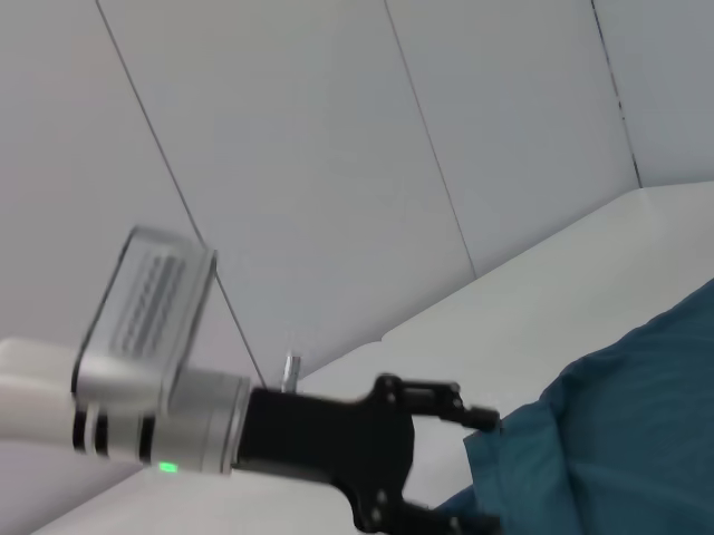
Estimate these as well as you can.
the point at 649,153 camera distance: 1.210 m
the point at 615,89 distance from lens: 1.214 m
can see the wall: yes
